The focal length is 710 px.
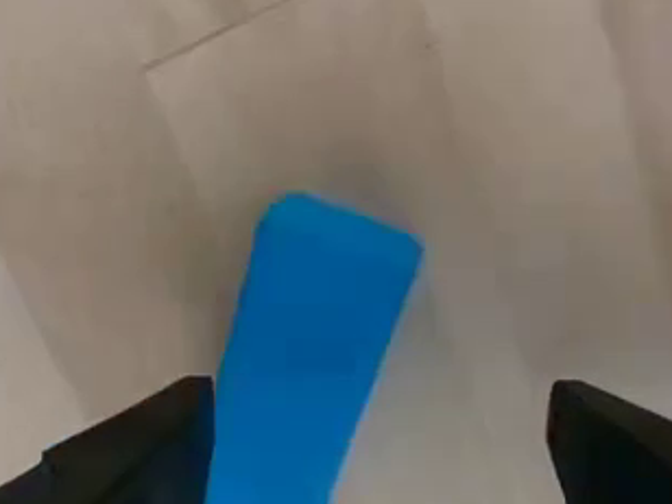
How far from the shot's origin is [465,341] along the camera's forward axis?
0.114m

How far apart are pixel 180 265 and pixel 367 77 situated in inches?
1.83

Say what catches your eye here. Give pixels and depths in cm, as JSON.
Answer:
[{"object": "blue block", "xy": [304, 393], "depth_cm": 11.2}]

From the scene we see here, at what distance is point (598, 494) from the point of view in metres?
0.090

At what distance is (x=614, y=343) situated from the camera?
10.8 cm

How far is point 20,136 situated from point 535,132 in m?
0.087

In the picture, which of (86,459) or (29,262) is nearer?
(86,459)

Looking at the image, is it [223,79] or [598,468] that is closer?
[598,468]

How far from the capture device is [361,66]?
104mm

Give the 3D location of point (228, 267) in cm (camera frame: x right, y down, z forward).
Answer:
(-1.9, 0.3, 12.1)

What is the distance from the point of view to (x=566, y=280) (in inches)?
4.20

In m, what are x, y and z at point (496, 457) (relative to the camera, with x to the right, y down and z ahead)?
(0.027, 0.035, 0.120)

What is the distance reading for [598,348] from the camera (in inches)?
4.28

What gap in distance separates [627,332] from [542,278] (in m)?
0.015

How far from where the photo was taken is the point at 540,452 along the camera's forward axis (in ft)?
0.384

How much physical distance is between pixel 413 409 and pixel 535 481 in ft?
0.079

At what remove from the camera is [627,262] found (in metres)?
0.103

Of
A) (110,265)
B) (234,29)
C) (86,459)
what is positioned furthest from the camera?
(110,265)
